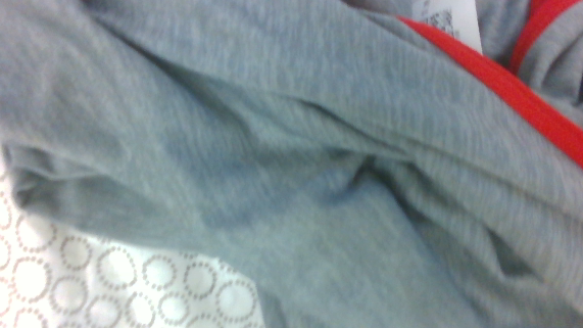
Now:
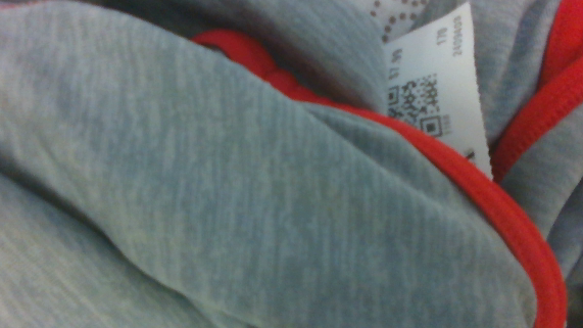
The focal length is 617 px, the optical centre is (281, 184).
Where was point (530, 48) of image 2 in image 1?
[517, 0]
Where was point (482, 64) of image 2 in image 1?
[487, 10]
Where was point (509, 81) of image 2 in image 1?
[505, 20]
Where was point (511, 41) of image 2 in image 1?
out of view
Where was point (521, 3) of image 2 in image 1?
out of view
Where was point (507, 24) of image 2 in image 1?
out of view
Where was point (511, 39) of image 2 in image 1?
out of view
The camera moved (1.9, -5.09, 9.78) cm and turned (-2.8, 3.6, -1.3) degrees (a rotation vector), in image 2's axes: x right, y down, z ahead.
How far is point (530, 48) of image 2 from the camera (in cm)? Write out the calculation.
Same point in image 1: (517, 0)
Lens distortion: small
Corrected for the turn = (517, 0) rotated by (2.8, -3.6, 1.3) degrees = (481, -24)
Shift in y = -24 - 48 = -72 px
Pixels from centre = -24 - 184 = -208 px
Depth = (focal length * move down - pixels from centre * move ahead) / shift = (617 * (-5.09) - (-208) * 9.78) / (-72) = (-3140.53 - (-2034.24)) / (-72) = -1106.29 / (-72) = 15.4 cm
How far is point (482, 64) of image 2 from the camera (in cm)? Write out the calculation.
Same point in image 1: (487, 10)
Lens distortion: small
Corrected for the turn = (487, 10) rotated by (2.8, -3.6, 1.3) degrees = (452, -15)
Shift in y = -15 - 64 = -79 px
Pixels from centre = -15 - 184 = -199 px
Depth = (focal length * move down - pixels from centre * move ahead) / shift = (617 * (-5.09) - (-199) * 9.78) / (-79) = (-3140.53 - (-1946.22)) / (-79) = -1194.31 / (-79) = 15.1 cm
